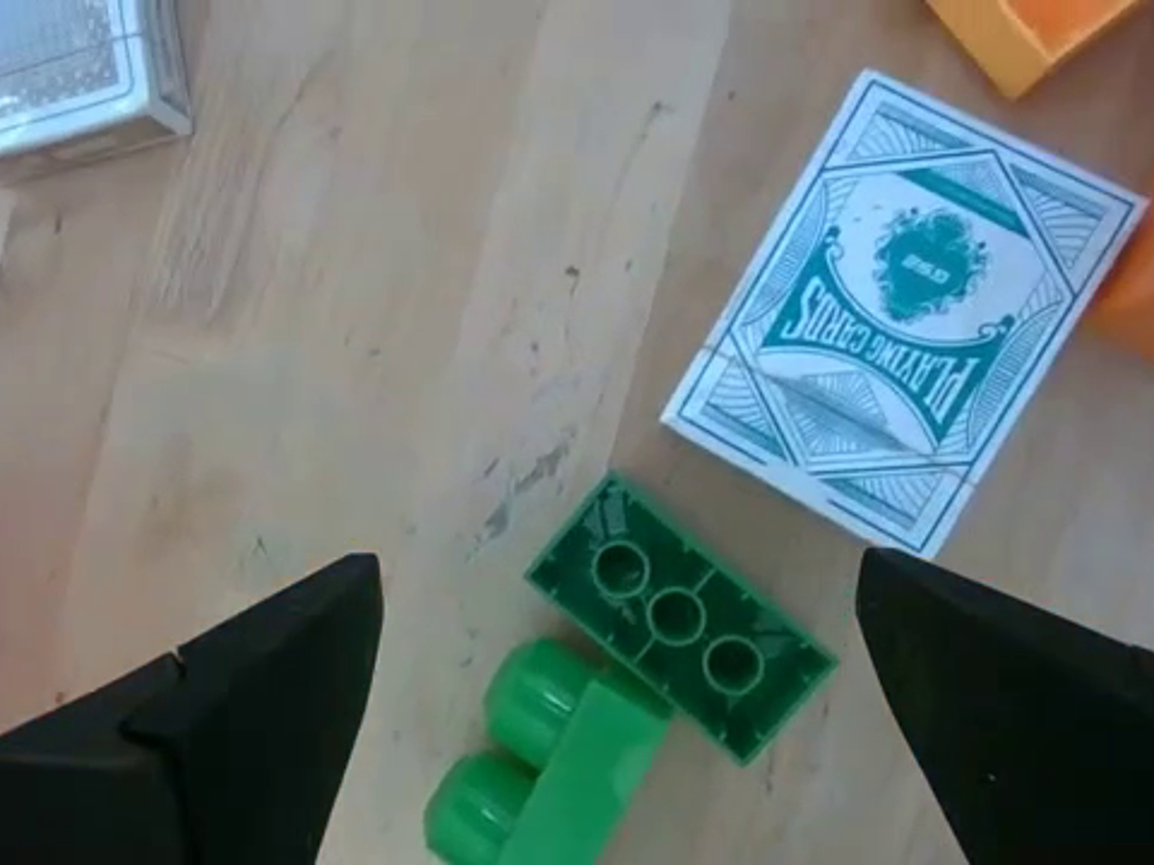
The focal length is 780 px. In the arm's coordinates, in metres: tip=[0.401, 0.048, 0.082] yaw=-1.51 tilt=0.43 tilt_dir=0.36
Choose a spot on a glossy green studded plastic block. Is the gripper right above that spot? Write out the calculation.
Glossy green studded plastic block: pixel (679, 616)
Where the gripper would land: (628, 543)
Gap right in the image ≈ 0.011 m
Gap up in the image ≈ -0.016 m
Image right, in the arm's axes = (cos(yaw), sin(yaw)) = (cos(-1.51), sin(-1.51)) = (0.061, -0.998)
Image up, in the arm's axes = (-sin(yaw), cos(yaw)) = (0.998, 0.061)
Move = gap right × image right + gap up × image up = 0.011 × (0.061, -0.998) + (-0.016) × (0.998, 0.061) = (-0.015, -0.012) m
Goal = tip + move = (0.401, 0.048) + (-0.015, -0.012) = (0.386, 0.036) m
Distance to move = √((-0.015)² + (-0.012)²) = 0.019 m
Lined up (within 0.02 m)? 0.019 < 0.02, so yes
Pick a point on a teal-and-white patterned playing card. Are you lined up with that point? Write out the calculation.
Teal-and-white patterned playing card: pixel (909, 308)
Where the gripper would land: (628, 543)
Gap right in the image ≈ 0.061 m
Gap up in the image ≈ 0.051 m
Image right, in the arm's axes = (cos(yaw), sin(yaw)) = (cos(-1.51), sin(-1.51)) = (0.061, -0.998)
Image up, in the arm's axes = (-sin(yaw), cos(yaw)) = (0.998, 0.061)
Move = gap right × image right + gap up × image up = 0.061 × (0.061, -0.998) + 0.051 × (0.998, 0.061) = (0.055, -0.058) m
Goal = tip + move = (0.401, 0.048) + (0.055, -0.058) = (0.456, -0.010) m
Distance to move = √(0.055² + (-0.058)²) = 0.080 m
Lined up (within 0.02 m)? 0.080 ≥ 0.02, so no
